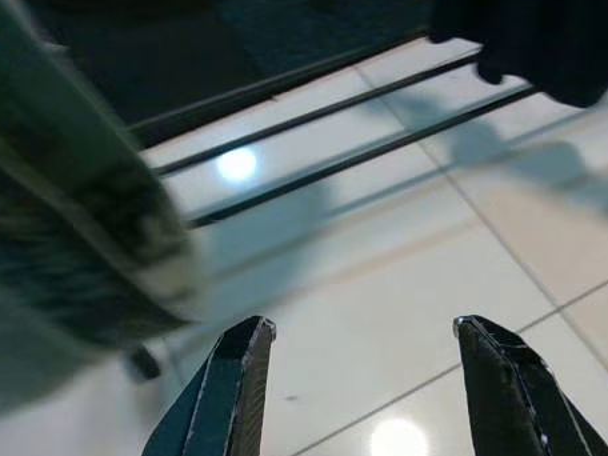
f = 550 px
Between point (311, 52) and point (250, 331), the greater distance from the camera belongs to point (311, 52).
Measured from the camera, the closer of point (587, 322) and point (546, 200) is point (587, 322).
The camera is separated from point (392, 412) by 69 cm.
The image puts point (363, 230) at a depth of 84 cm.
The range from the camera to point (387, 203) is 86 cm.
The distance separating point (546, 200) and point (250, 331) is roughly 87 cm.
